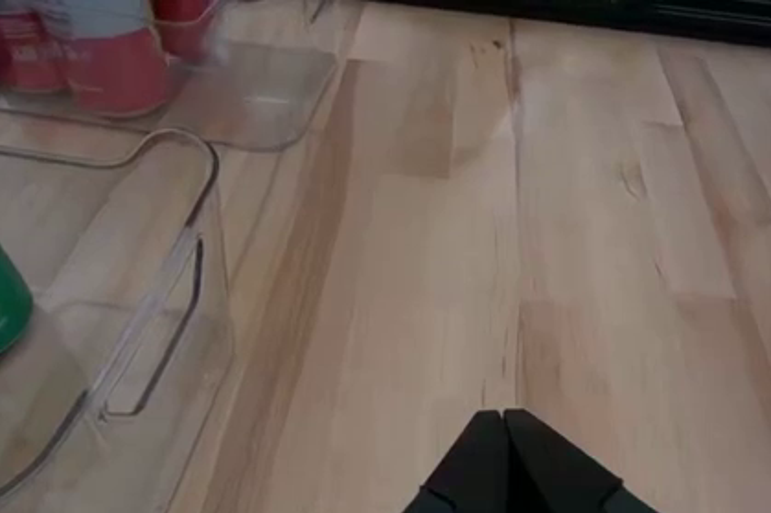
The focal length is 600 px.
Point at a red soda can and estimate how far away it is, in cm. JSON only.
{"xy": [100, 30], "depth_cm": 36.8}
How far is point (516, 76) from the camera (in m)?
0.507
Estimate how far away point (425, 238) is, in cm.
37.0
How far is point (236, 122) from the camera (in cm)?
42.9
